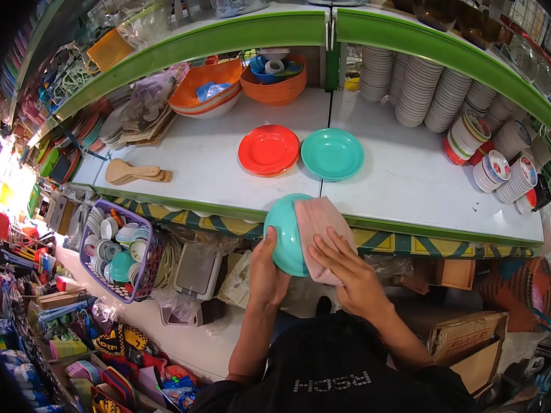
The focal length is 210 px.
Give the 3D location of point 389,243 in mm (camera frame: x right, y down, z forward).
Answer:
(308, 102, 513)

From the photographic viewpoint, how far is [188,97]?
1.868 ft

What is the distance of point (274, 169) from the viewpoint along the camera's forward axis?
47.3 cm

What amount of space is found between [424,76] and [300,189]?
41.6 cm

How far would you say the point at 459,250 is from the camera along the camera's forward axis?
463 millimetres

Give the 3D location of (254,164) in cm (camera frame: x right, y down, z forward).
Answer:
(-4.8, -9.5, 48.0)

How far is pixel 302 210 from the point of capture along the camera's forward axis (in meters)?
0.325

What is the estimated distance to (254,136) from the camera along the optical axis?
0.501m

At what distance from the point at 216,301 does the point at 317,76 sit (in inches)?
46.71

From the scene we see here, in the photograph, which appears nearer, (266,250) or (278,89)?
(266,250)

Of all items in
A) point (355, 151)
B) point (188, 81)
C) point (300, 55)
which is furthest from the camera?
point (188, 81)

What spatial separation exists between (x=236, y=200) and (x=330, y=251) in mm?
262

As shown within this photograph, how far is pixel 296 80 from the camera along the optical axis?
49.2 cm

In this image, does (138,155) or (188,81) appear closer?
(188,81)

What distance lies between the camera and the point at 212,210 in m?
0.515

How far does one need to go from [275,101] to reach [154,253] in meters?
0.638

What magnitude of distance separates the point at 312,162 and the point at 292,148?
0.194 feet

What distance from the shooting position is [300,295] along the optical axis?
1.290 m

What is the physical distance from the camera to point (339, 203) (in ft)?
1.468

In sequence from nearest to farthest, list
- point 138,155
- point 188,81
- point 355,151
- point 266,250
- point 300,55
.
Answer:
point 266,250 → point 355,151 → point 300,55 → point 188,81 → point 138,155

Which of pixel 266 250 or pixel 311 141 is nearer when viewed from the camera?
pixel 266 250

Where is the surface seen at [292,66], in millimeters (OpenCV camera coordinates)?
(41, -382, 487)

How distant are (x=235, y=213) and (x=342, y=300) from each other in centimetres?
30.9
